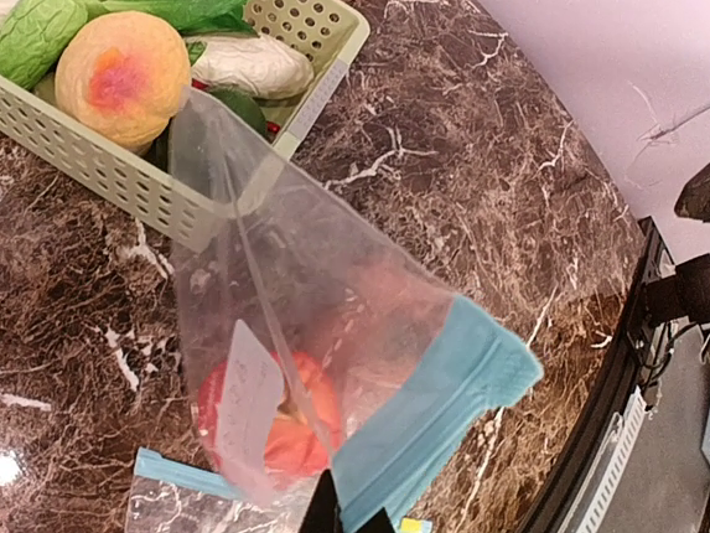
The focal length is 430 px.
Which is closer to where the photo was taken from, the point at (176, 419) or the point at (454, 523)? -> Of the point at (176, 419) and the point at (454, 523), the one in front from the camera's view is the point at (176, 419).
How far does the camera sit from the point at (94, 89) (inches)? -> The depth of the point at (94, 89) is 6.0in.
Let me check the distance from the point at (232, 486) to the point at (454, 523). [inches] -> Measured in 3D, the distance from the point at (232, 486) to the point at (454, 523) is 7.0in.
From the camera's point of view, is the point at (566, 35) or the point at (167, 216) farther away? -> Of the point at (167, 216) and the point at (566, 35), the more remote from the camera is the point at (566, 35).
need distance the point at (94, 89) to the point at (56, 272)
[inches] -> distance from the point at (94, 89) to the point at (56, 272) is roughly 4.7in
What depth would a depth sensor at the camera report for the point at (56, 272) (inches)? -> Looking through the camera, the point at (56, 272) is about 8.3in away.
